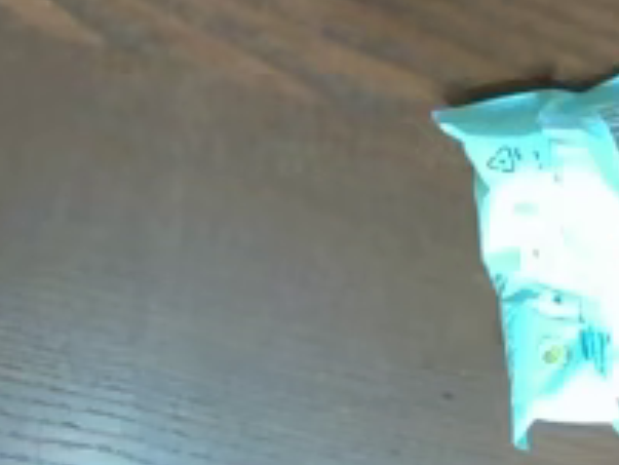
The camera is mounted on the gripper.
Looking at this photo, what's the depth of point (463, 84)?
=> 35.6 centimetres
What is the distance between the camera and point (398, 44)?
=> 35.5 centimetres
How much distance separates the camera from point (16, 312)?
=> 35.8 centimetres
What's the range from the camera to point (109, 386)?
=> 35.9 centimetres
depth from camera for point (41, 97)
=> 35.5 centimetres
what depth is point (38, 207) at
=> 35.6 centimetres
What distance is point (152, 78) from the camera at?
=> 35.5 centimetres
